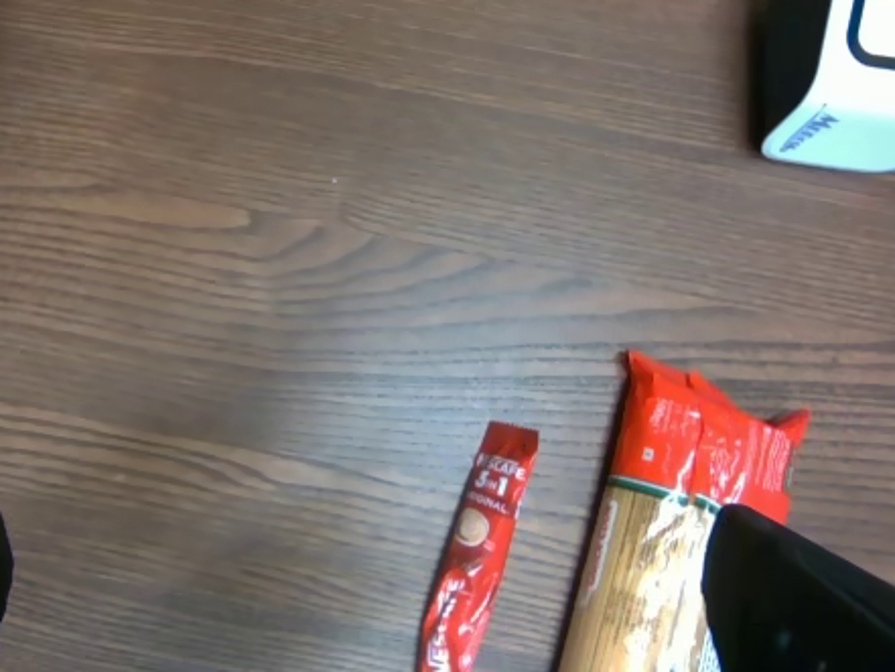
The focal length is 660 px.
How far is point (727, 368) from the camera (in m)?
0.350
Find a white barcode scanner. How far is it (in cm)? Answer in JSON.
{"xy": [879, 33], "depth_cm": 32.0}
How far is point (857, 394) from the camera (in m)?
0.351
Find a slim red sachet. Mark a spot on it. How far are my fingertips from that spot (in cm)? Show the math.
Where the fingertips would meet: at (343, 542), depth ≈ 9.5 cm
Slim red sachet: at (455, 624), depth ≈ 30.5 cm
Ahead = object depth - fingertip depth = 30.5 - 9.5 = 21.0 cm
Right of the fingertips ≈ 5.0 cm
Down from the fingertips ≈ 11.2 cm
Distance = √(ahead² + right² + down²) = √(21.0² + 5.0² + 11.2²) = 24.3 cm
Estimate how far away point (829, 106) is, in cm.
33.0
